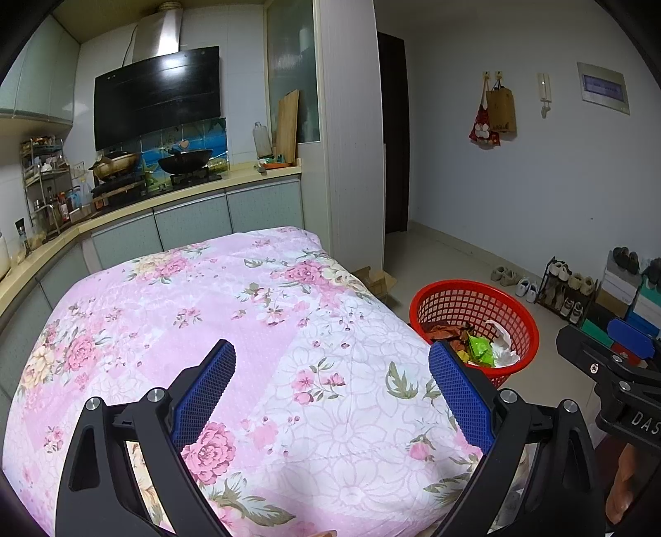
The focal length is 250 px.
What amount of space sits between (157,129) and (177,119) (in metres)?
0.135

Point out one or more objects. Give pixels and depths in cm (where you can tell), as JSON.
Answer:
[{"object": "kitchen counter", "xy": [186, 194], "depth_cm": 98.7}, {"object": "green wrapper", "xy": [479, 351], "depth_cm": 32.6}, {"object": "red mesh basket", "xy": [475, 298]}, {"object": "pink floral cloth", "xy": [231, 322], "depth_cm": 31.5}]

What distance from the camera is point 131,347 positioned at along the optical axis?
0.263 metres

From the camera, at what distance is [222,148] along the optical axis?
1421 mm

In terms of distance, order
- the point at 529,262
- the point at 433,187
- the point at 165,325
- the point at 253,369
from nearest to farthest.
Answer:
the point at 253,369 → the point at 165,325 → the point at 529,262 → the point at 433,187

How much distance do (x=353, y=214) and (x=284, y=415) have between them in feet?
3.415

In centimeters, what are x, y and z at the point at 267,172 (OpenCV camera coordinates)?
(-29.8, -48.6, 112.9)

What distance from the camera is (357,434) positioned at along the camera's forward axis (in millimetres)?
176

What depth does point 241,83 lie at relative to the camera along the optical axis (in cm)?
126.5

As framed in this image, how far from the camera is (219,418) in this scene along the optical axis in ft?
0.627

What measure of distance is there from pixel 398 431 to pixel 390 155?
2354mm

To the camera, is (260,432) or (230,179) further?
(230,179)

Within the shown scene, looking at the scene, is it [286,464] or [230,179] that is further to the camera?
[230,179]

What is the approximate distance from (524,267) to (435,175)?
112.9cm

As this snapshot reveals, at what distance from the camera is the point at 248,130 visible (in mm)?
1452

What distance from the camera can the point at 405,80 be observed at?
1.820 metres

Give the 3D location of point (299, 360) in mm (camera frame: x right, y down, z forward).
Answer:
(-31, 89, 252)

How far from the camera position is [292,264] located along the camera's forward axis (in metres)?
0.451
